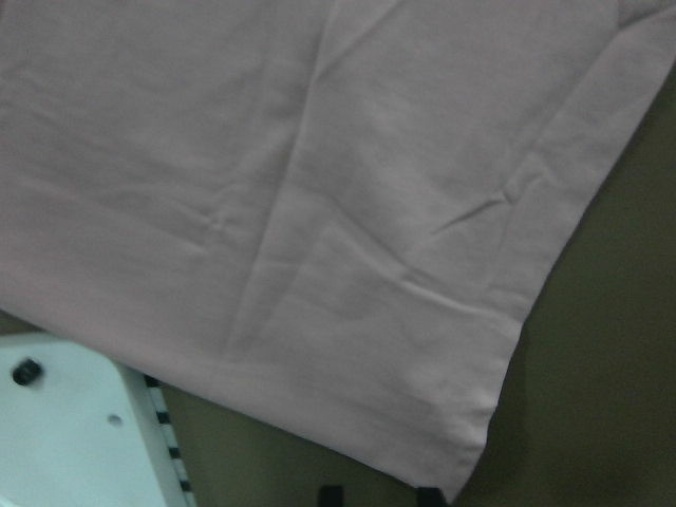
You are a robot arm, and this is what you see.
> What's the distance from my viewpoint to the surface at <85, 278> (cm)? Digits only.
20.3
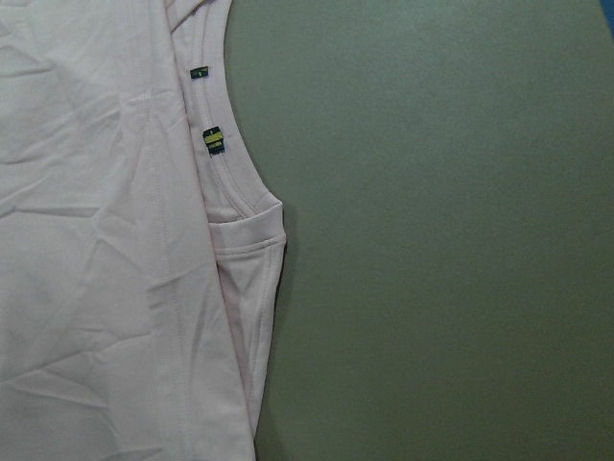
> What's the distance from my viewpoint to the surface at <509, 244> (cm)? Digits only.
24.0
